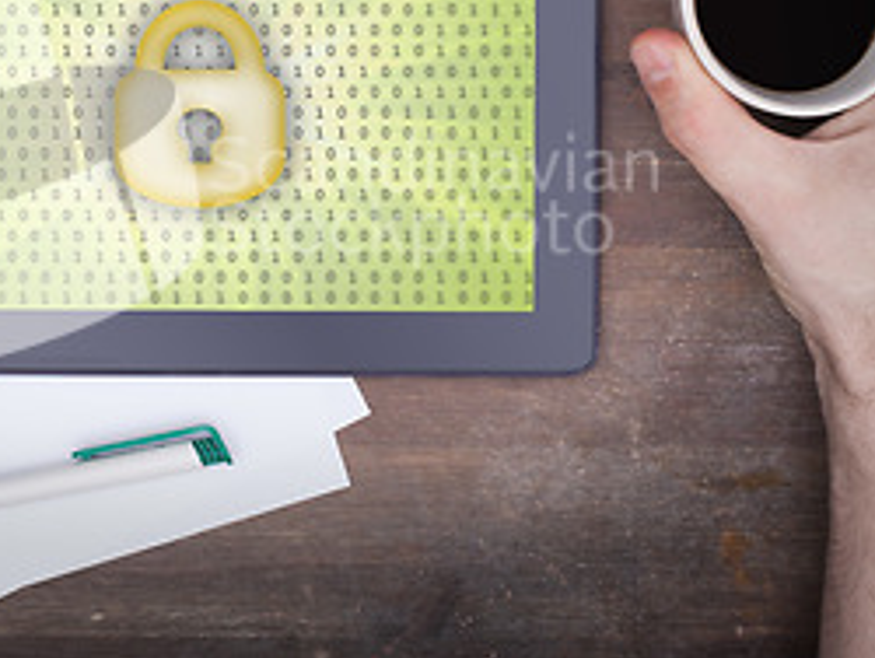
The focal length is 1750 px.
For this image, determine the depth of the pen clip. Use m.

0.578 meters.

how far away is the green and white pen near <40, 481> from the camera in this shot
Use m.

0.575 meters.

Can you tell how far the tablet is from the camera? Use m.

0.558 meters.

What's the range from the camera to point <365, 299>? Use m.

0.573 meters.

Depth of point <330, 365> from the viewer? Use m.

0.576 meters.

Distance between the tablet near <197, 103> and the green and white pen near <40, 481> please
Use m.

0.135 meters.

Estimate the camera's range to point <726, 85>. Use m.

0.515 meters.

